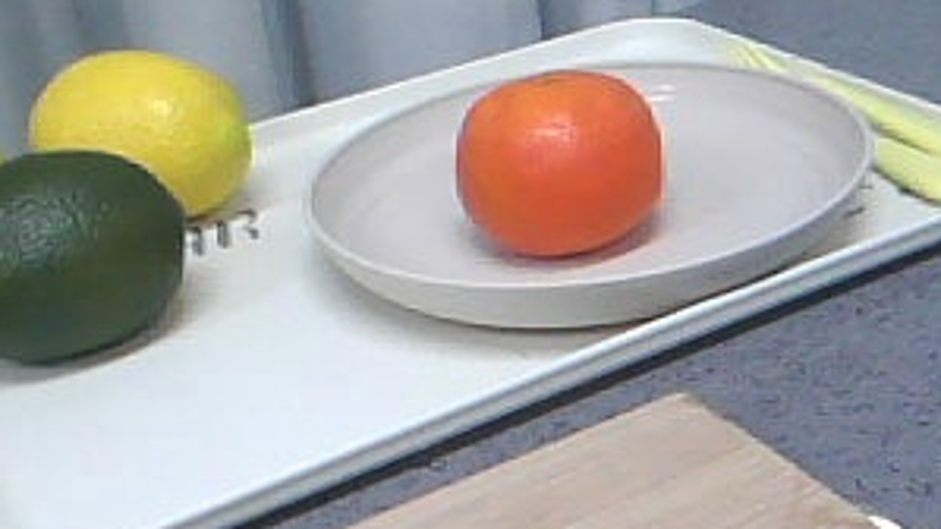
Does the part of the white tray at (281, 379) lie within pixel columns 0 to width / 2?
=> yes
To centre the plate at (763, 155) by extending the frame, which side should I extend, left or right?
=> right
